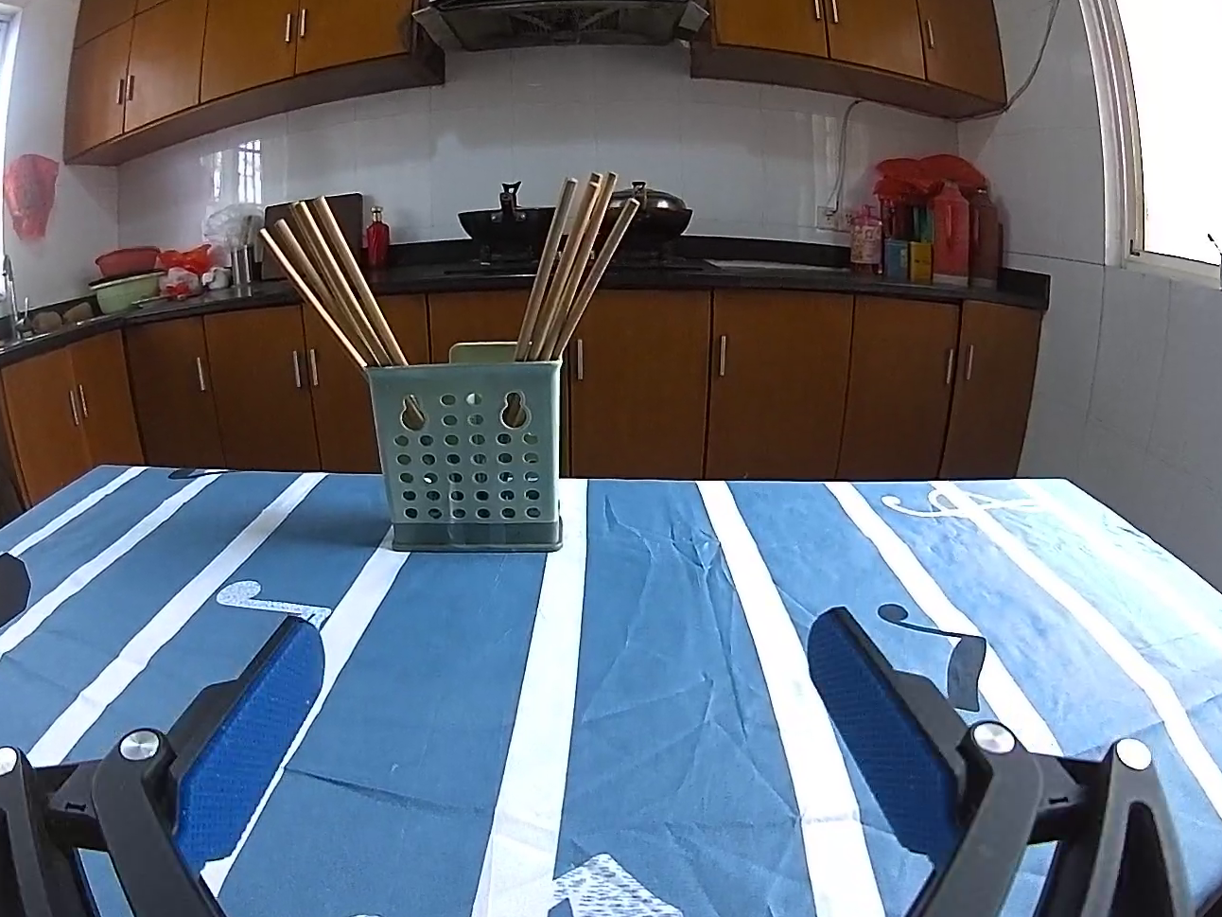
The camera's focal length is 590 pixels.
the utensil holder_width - 4.9 inches
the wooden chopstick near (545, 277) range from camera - 13.1 inches
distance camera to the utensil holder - 15.3 inches
